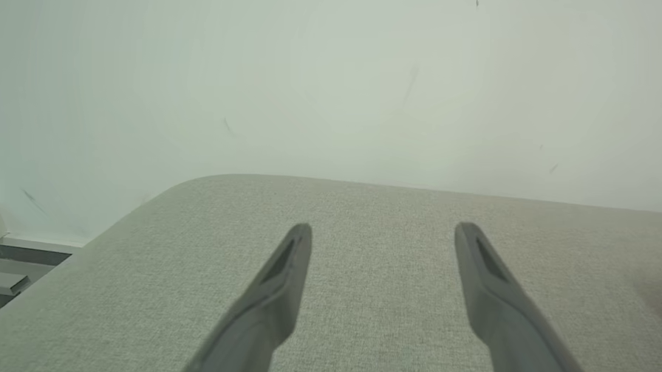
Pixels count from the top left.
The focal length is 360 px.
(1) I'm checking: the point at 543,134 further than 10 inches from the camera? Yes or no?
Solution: yes
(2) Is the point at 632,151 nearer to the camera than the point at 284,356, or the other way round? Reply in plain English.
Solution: Comparing the point at 284,356 and the point at 632,151, the smaller distance from the camera belongs to the point at 284,356.
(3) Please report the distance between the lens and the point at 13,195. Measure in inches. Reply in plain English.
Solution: The camera is separated from the point at 13,195 by 32.8 inches.
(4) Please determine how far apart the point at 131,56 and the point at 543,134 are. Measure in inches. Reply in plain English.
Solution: As the crow flies, the point at 131,56 to the point at 543,134 is 28.6 inches.
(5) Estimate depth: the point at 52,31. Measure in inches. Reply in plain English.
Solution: In this image, the depth of the point at 52,31 is roughly 27.1 inches.
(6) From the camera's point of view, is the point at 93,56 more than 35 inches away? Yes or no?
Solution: no
